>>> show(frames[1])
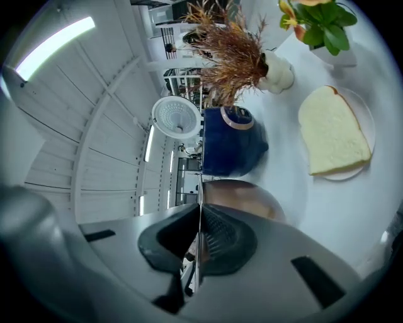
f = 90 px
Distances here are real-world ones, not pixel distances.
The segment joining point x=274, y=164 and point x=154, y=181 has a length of 413.1 cm.
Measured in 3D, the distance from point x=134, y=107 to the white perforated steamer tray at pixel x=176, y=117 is 272.0 cm.
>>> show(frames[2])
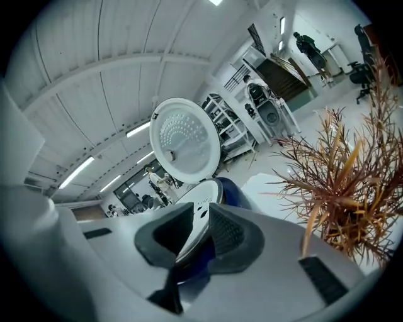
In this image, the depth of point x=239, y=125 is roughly 239.3 cm.
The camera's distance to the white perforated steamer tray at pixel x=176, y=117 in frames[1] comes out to 47.1 cm.
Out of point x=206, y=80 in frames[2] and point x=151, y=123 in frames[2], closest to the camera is point x=151, y=123 in frames[2].
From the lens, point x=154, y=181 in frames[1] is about 362.5 cm away.
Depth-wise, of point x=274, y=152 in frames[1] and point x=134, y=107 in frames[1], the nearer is point x=274, y=152 in frames[1].
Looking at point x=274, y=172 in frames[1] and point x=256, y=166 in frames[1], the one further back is point x=256, y=166 in frames[1].
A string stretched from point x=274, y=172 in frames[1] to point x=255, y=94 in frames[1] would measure 31.3 cm.
